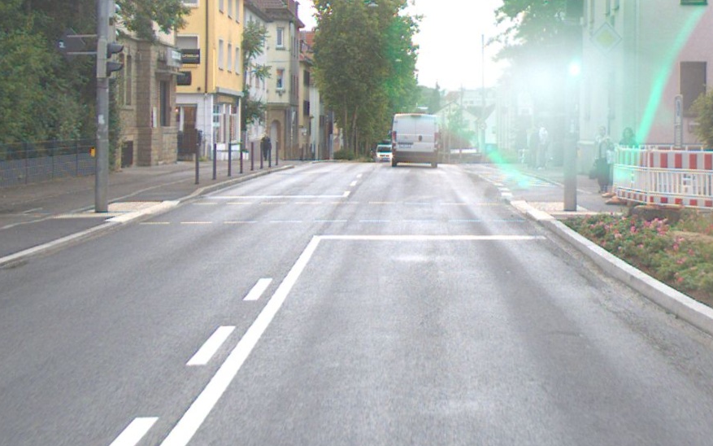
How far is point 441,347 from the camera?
28.4 ft

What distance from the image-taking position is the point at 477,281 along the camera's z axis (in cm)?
1239

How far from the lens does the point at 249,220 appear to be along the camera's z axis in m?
20.6

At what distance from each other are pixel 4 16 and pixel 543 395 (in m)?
29.7

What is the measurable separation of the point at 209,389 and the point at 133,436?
3.01 feet

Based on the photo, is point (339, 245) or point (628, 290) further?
point (339, 245)

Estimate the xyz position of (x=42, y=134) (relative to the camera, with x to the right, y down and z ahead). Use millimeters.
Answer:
(-8411, -2287, 36020)

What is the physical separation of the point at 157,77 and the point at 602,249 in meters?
37.9

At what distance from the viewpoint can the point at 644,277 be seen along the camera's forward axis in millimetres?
11905

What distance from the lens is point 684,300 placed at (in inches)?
412

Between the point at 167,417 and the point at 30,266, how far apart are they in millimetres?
7598

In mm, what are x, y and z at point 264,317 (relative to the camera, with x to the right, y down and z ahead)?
(-691, 681, 10130)

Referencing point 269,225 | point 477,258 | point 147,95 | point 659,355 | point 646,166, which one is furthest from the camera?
point 147,95

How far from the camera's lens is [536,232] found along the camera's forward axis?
17606mm

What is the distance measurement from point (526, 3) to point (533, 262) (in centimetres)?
5423

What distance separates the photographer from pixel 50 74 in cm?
3796

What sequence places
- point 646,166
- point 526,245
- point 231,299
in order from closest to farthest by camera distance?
point 231,299 → point 526,245 → point 646,166

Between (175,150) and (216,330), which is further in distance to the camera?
(175,150)

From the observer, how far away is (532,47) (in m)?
66.6

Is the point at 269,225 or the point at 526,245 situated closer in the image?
the point at 526,245

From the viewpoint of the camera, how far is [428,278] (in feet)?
40.9

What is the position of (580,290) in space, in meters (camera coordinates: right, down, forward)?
(2.01, 0.58, 11.72)

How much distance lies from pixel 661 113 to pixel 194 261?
2658cm
